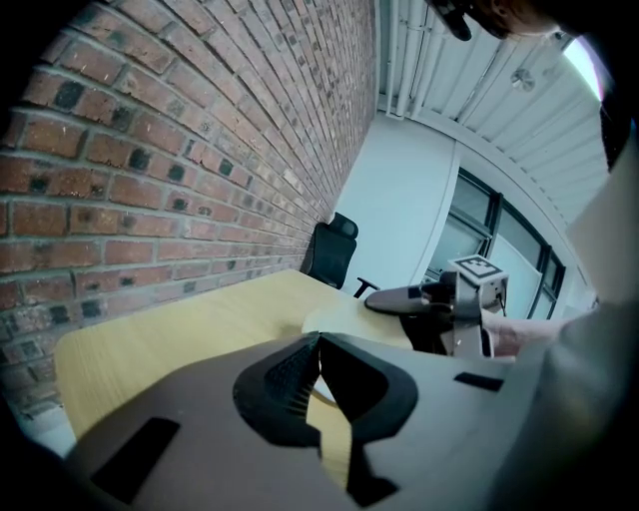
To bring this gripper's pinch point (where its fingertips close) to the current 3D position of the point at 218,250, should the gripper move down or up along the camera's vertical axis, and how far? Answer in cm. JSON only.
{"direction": "up", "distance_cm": 7.7}

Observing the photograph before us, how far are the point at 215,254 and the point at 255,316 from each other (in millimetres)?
315

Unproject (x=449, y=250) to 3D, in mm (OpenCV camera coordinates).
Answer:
(1767, -100, 1661)

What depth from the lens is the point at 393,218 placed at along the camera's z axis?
1.458 meters

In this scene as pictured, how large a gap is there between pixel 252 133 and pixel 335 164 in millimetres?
848

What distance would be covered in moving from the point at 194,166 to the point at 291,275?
416 mm

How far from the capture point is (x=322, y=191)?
1.056 metres

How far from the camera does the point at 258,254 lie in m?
0.660

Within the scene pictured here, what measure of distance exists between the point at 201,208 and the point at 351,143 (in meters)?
1.344

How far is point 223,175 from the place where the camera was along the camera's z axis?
33.6 cm

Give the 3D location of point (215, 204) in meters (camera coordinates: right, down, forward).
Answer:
(-0.286, -0.147, 0.356)

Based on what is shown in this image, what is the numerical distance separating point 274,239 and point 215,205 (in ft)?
1.272

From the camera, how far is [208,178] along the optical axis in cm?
30.0

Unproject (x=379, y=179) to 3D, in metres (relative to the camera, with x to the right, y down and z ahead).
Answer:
(0.663, -0.853, 1.466)

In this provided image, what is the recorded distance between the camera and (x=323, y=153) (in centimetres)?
79.4

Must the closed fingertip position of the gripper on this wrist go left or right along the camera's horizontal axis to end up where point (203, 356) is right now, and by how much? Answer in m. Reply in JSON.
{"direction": "left", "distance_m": 0.136}

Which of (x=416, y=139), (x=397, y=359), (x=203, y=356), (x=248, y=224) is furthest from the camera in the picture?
(x=416, y=139)

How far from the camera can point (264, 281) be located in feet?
1.247

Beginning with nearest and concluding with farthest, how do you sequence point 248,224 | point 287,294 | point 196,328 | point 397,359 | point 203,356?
point 397,359 < point 203,356 < point 196,328 < point 287,294 < point 248,224

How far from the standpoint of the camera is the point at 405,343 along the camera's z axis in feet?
0.457

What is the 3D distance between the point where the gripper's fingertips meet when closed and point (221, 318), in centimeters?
18.0

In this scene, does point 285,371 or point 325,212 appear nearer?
point 285,371

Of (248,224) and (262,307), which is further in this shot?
(248,224)

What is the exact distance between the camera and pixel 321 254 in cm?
129.9

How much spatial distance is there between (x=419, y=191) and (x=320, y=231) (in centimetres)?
118.2

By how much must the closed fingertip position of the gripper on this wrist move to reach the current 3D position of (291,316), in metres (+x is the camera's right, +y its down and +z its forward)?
(-0.062, 0.062, 0.169)

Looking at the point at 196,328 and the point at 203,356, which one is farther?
the point at 196,328
